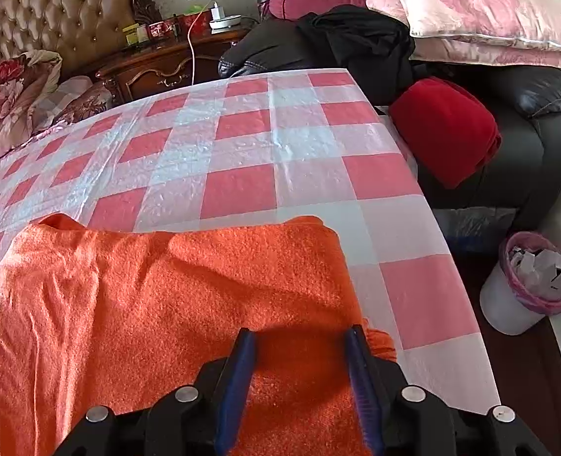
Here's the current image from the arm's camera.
Out of the checked bedsheet near (x=250, y=143) and the orange pants near (x=161, y=331), which one is the farther away?
=> the checked bedsheet
i need the depth for the surface at (x=242, y=264)
Measure in cm. Round it. Write numbers in words.
=> fourteen centimetres
Checking: how far is the surface at (x=199, y=138) from my camera right now, in cm? Round it. Write numbers in words.
=> thirty-one centimetres
Of the surface at (x=329, y=423) and the surface at (x=530, y=413), which is a longer way from the camera?
=> the surface at (x=530, y=413)
Guess how far the surface at (x=515, y=65) is from the lens. Measure in cm. Round it. Write numbers in words.
=> fifty-one centimetres
